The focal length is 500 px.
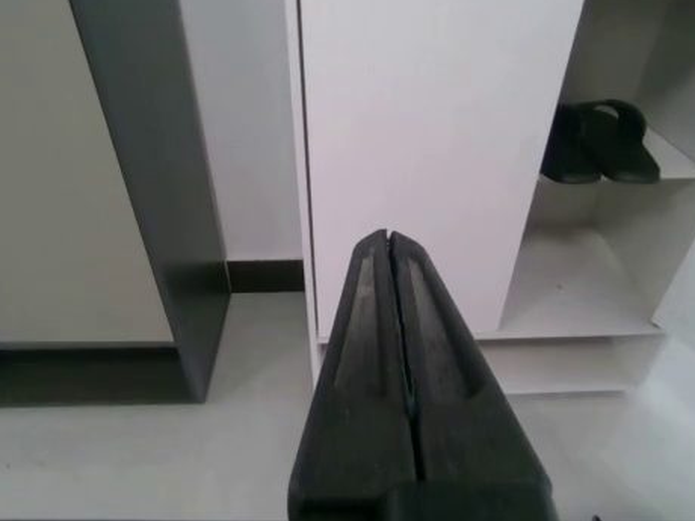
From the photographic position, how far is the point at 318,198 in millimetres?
516

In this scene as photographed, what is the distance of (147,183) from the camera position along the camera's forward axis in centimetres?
53.2

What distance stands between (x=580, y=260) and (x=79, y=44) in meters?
0.702

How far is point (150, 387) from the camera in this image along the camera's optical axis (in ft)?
2.296

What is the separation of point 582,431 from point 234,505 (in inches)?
18.75

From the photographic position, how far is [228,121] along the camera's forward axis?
72.2cm

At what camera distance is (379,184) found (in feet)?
1.666

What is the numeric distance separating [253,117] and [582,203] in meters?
0.548

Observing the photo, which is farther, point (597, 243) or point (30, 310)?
point (597, 243)

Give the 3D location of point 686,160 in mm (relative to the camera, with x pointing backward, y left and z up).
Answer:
(-599, -413, 121)

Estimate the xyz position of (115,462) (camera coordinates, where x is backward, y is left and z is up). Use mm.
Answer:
(-636, 301, -263)

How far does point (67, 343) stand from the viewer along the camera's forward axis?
62.0cm

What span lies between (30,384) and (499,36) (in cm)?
74.3

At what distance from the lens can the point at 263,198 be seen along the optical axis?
79.8 centimetres

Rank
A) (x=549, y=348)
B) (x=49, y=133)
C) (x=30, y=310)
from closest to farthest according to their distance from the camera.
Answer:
(x=49, y=133), (x=30, y=310), (x=549, y=348)

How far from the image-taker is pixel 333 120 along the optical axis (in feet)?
1.522

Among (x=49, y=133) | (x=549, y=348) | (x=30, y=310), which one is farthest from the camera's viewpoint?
(x=549, y=348)

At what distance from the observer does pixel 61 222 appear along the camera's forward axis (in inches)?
20.31

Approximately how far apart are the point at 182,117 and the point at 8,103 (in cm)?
22.5

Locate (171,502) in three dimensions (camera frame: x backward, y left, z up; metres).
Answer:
(-0.599, 0.216, -0.296)

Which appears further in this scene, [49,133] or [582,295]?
[582,295]

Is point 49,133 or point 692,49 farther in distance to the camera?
point 692,49

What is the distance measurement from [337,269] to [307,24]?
26.1 cm
